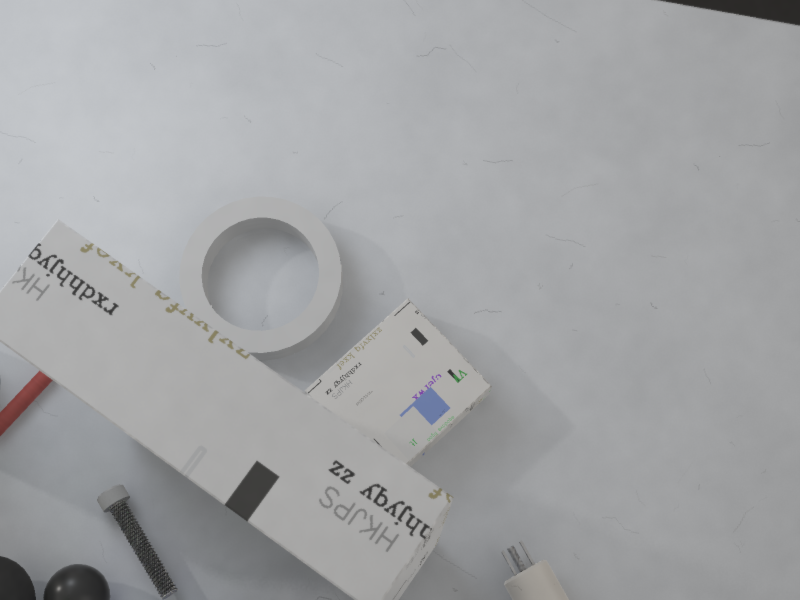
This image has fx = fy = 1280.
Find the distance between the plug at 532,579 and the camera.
Roughly 0.77 m.
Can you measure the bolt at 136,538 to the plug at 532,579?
Roughly 0.25 m.
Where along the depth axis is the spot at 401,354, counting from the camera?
Roughly 0.81 m.
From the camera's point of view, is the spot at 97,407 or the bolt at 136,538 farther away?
The bolt at 136,538.
